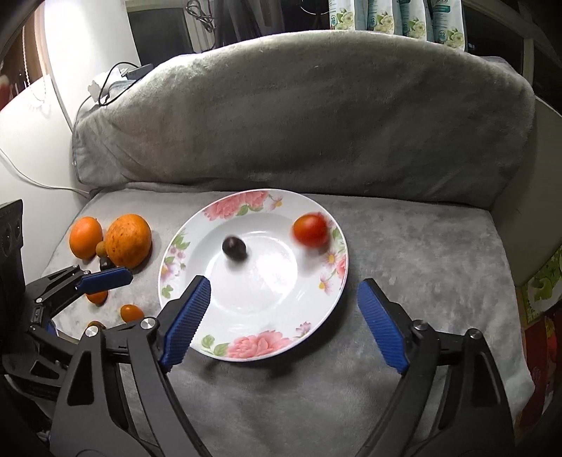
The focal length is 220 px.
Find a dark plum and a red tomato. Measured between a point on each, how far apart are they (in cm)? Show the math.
Dark plum: pixel (234, 249), depth ≈ 20.6 cm
Red tomato: pixel (311, 230), depth ≈ 17.9 cm
Gap across the image ≈ 7.3 cm
Depth gap = 20.6 - 17.9 = 2.7 cm
Distance = √(gap across the image² + depth gap²) = √(7.3² + 2.7²) = 7.8 cm
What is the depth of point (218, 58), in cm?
17.2
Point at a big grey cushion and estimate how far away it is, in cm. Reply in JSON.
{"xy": [299, 116], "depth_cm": 20.1}
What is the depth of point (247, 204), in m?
0.242
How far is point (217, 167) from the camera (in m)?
0.272
